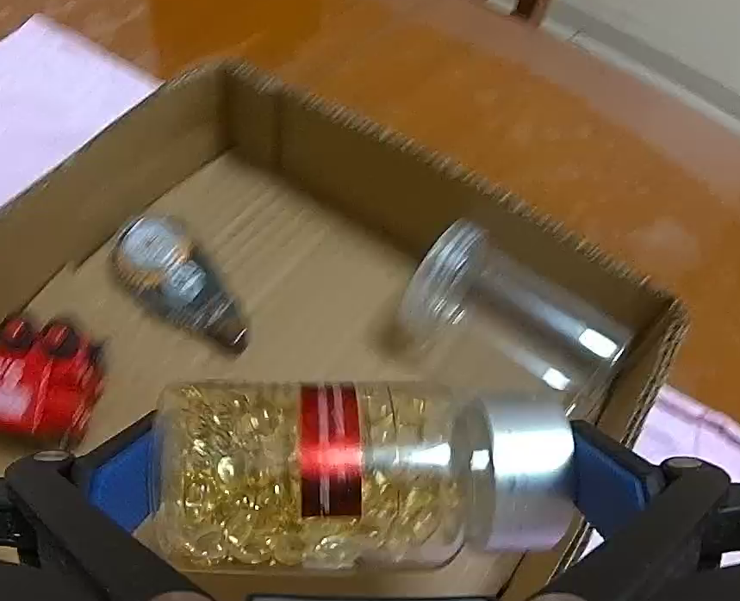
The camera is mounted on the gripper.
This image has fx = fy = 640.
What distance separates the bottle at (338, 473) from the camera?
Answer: 11.5 cm
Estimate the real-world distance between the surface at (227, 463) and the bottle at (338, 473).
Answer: 2.0 cm
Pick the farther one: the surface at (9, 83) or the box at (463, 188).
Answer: the surface at (9, 83)
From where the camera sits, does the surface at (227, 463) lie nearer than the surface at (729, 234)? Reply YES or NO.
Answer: YES
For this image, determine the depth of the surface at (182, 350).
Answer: 27.7 cm
